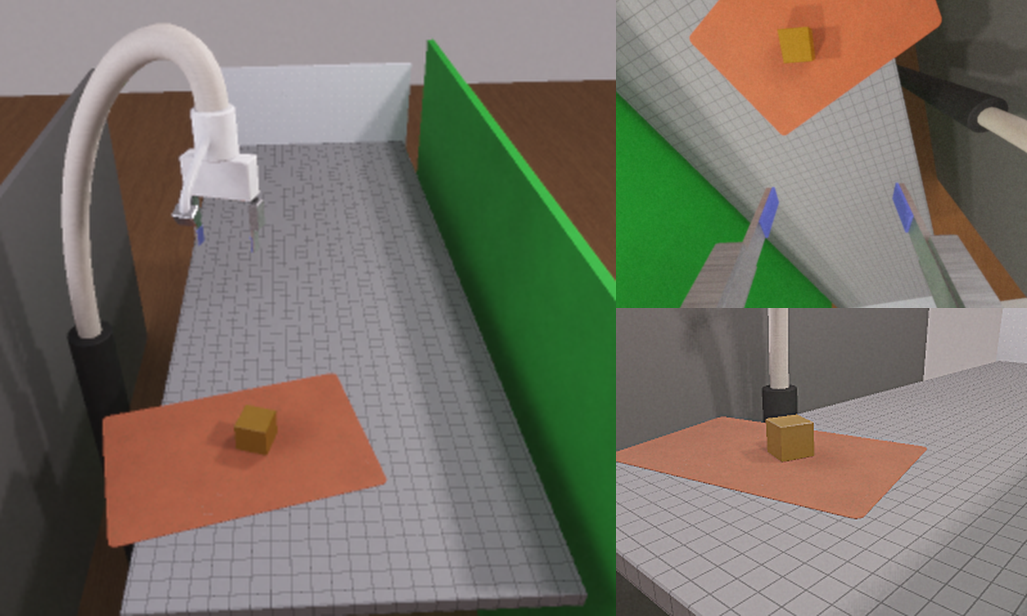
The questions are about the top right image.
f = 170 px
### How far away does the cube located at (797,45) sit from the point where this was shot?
0.308 metres

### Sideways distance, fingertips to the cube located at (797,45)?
Left: 0.062 metres

